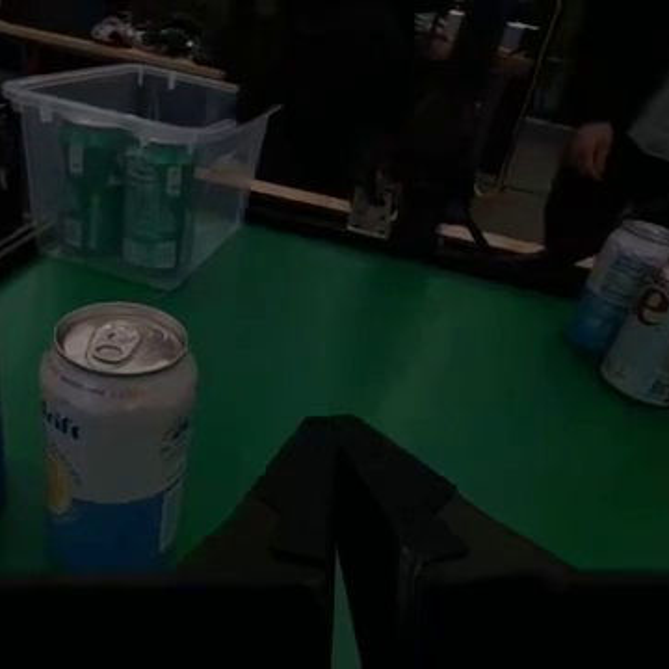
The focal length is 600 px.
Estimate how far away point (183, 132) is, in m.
0.467
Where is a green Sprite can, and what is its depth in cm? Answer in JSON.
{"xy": [93, 142], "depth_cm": 48.6}
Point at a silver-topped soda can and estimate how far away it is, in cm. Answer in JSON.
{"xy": [640, 248], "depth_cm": 52.5}
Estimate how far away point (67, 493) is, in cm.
25.3
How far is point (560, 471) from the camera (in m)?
0.419
